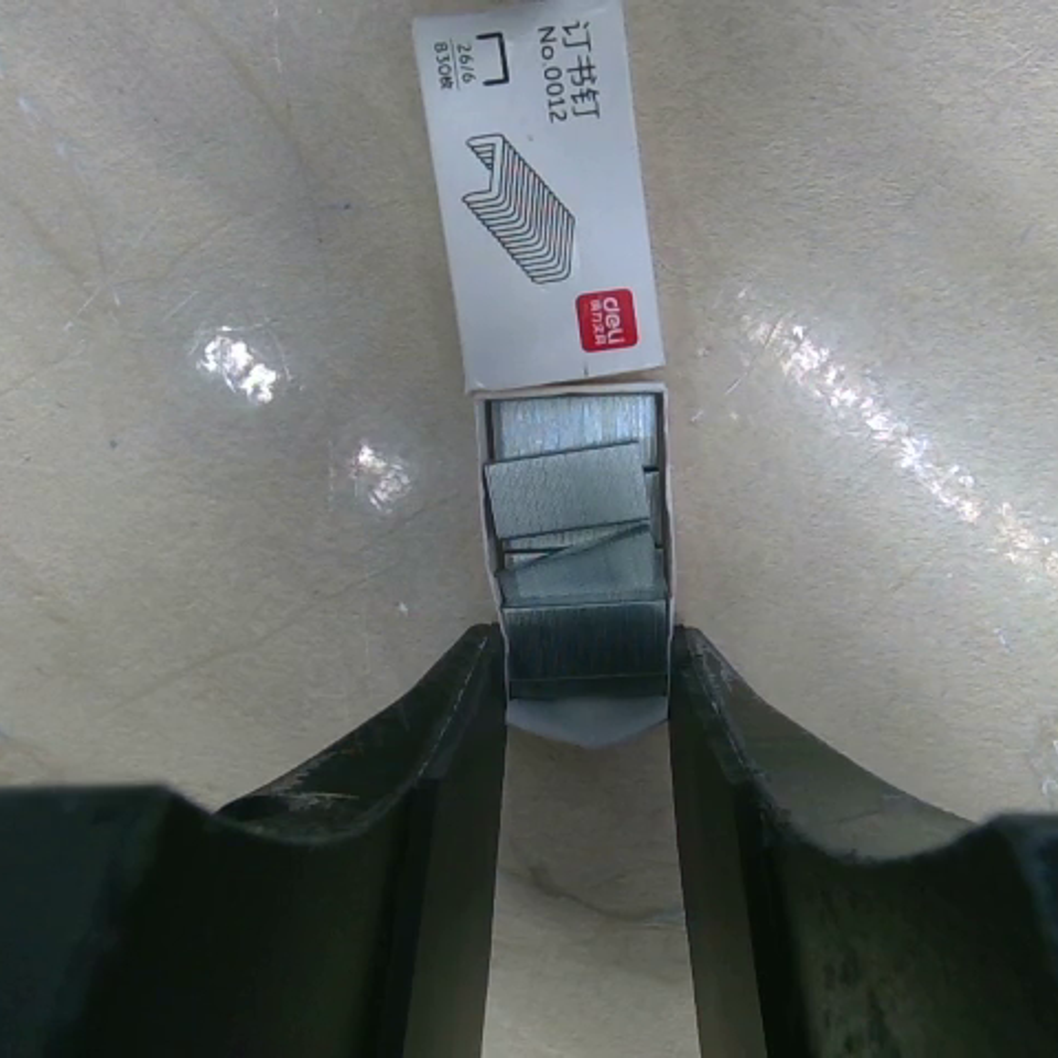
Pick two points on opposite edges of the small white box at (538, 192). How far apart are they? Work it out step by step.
Actual size ≈ 3.0 cm
Endpoints: (442, 205), (641, 179)
Apparent size = sqrt((641 - 442)^2 + (205 - 179)^2) = 201 px
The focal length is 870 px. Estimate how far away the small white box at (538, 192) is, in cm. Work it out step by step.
Distance = focal length * actual size / apparent size = 870 * 3.0 / 201 = 13.0 cm
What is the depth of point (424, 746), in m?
0.092
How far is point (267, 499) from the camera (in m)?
0.152
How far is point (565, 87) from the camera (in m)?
0.123
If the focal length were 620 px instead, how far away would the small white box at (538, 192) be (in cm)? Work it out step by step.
Distance = focal length * actual size / apparent size = 620 * 3.0 / 201 = 9.3 cm
